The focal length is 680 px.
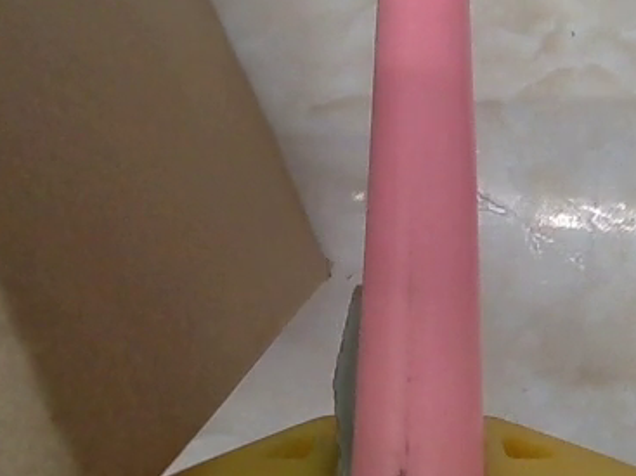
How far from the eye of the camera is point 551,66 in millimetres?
199

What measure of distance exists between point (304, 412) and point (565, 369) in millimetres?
82

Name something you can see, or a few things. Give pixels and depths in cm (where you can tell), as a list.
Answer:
- pink cutter (421,172): 7.7 cm
- box wall (14,122)

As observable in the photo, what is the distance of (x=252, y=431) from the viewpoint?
21.9cm

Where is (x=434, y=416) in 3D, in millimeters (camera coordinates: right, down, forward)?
(12, 18, 69)

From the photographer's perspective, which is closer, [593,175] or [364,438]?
[364,438]

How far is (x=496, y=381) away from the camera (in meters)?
0.207

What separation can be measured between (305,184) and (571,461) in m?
0.145

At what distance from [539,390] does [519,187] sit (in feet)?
0.205

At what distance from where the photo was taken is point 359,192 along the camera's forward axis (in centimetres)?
20.9

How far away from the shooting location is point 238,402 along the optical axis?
0.219m

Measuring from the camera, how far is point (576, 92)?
7.81 inches

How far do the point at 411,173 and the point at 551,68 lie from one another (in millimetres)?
143

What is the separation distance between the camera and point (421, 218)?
0.076 metres

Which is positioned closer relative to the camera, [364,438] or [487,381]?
[364,438]

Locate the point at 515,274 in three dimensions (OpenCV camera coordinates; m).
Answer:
(0.060, 0.011, 0.205)

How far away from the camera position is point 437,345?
0.072m
